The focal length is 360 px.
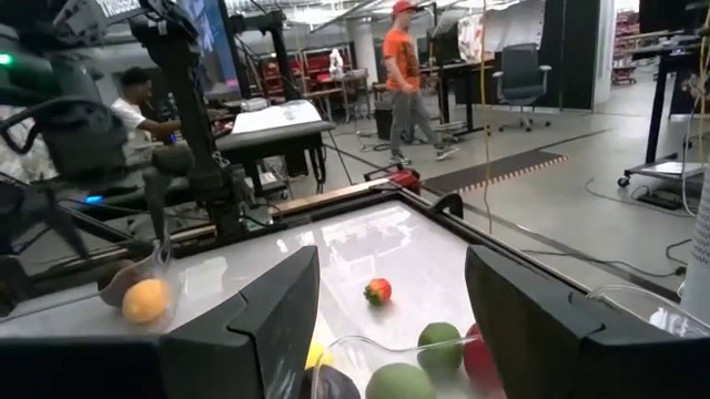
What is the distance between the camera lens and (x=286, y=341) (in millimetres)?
75

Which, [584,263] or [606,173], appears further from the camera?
[606,173]

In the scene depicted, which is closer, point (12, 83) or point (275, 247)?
point (12, 83)

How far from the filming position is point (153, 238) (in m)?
0.630

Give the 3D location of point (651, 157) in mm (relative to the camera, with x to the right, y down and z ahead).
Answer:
(2537, -400, 3095)

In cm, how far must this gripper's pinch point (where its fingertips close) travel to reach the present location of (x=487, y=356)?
26.0

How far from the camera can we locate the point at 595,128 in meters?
4.752

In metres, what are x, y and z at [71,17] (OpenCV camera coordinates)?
(-0.272, -0.176, 0.336)

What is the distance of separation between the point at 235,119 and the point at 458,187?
2.425 metres

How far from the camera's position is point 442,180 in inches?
140.43

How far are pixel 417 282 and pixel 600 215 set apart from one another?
257.8 centimetres

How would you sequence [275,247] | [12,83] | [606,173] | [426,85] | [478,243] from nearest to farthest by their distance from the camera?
[12,83], [478,243], [275,247], [606,173], [426,85]

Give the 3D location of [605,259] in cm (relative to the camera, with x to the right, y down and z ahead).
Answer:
(139.0, 31.9, 202.2)

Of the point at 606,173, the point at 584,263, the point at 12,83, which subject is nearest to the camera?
the point at 12,83

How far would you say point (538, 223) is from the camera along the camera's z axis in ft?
8.289

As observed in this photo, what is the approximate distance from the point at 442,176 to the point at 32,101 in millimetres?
3543

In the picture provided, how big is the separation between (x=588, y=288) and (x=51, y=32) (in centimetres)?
61.4

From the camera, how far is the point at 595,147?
4.005 metres

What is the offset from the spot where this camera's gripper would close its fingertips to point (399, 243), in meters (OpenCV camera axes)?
(0.059, 0.050, 0.519)

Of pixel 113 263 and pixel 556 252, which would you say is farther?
pixel 556 252

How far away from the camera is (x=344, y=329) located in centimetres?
43.5

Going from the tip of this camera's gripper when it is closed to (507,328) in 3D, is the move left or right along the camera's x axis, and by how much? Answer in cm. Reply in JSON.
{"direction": "right", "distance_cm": 2.3}

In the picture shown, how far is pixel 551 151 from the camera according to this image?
4.077 meters

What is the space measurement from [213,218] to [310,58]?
16.521 ft

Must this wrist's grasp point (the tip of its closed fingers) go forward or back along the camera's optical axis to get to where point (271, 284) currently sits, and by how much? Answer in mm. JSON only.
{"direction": "back", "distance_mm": 31}

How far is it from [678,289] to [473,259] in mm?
2257

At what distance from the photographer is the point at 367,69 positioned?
5.375 meters
